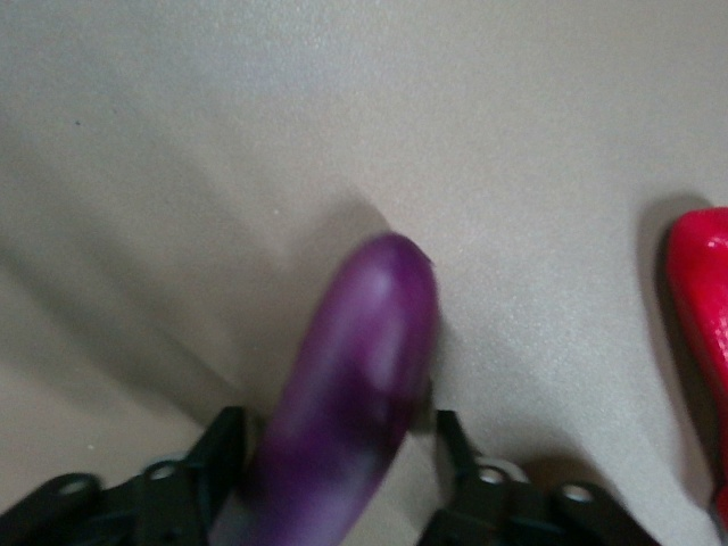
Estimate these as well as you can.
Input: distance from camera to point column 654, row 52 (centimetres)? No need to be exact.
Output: About 13 centimetres.
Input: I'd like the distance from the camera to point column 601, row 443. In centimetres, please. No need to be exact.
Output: About 16 centimetres.
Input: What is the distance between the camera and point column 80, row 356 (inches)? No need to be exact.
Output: About 6 inches.
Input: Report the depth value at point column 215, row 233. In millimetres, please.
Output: About 139 millimetres.
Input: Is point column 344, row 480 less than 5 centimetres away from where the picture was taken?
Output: No.
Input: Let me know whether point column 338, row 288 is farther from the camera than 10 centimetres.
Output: Yes.
